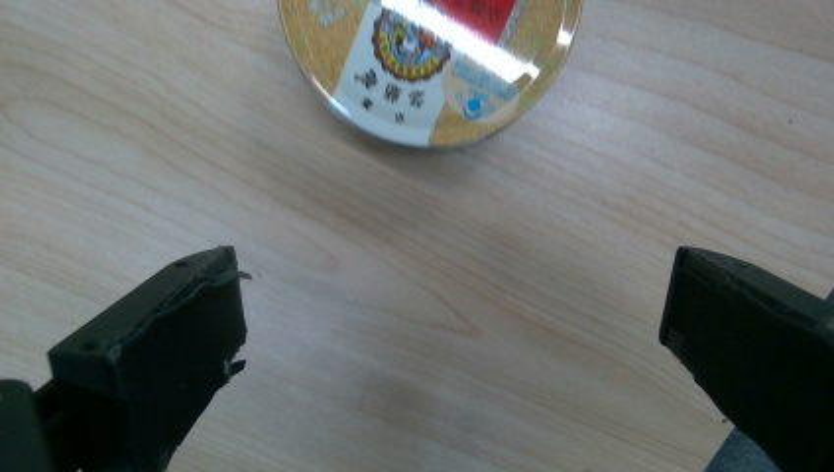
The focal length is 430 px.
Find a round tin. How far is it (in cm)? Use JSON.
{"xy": [429, 69], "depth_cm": 9.9}
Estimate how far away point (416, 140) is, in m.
0.102
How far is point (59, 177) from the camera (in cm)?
12.4
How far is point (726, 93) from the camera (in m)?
0.126
